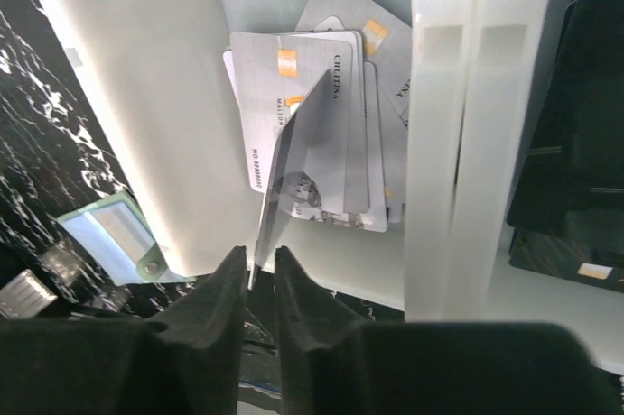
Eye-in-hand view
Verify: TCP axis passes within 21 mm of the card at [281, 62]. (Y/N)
N
